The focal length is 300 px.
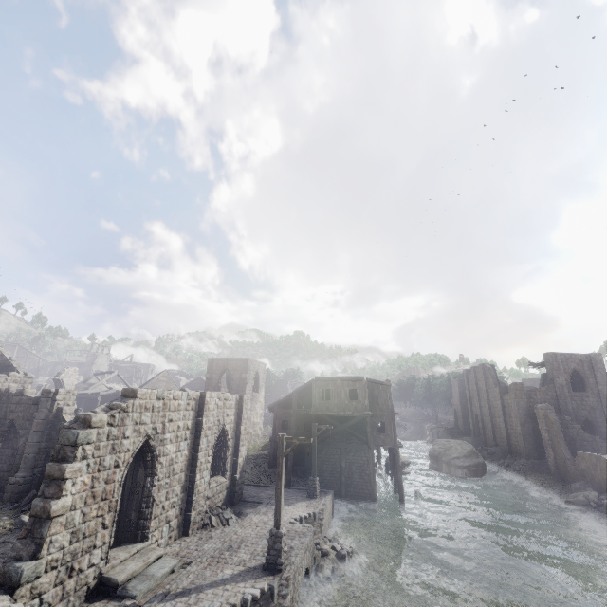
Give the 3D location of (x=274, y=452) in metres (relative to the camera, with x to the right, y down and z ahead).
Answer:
(-3.10, 16.00, 32.50)

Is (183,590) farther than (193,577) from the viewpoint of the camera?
No

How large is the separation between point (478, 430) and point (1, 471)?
6216 cm

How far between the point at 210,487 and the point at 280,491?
6550mm

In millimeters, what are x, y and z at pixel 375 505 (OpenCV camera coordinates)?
(5928, 16685, 25125)

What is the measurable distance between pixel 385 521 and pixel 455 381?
49906 millimetres

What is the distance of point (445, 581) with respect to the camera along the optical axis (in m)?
15.1

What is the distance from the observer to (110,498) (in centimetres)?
1075

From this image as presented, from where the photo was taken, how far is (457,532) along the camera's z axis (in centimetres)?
2123

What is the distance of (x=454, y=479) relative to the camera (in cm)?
3559

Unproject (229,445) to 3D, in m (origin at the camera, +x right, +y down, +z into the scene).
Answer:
(-4.74, 9.15, 19.58)

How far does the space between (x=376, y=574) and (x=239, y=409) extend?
38.3ft

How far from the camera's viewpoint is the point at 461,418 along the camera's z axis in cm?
6178

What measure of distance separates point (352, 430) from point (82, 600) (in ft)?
69.9

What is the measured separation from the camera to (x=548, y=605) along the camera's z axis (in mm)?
13727

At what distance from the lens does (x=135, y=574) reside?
10.7m

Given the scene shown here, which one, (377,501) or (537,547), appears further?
(377,501)

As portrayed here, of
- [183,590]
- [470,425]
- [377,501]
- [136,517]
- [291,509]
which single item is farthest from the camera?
[470,425]

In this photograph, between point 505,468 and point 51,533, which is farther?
point 505,468

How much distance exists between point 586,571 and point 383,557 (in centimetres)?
1111

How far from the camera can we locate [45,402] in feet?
60.3

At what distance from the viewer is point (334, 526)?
2031 cm

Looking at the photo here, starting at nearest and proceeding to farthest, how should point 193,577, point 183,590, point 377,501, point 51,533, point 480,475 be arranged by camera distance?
point 51,533 → point 183,590 → point 193,577 → point 377,501 → point 480,475
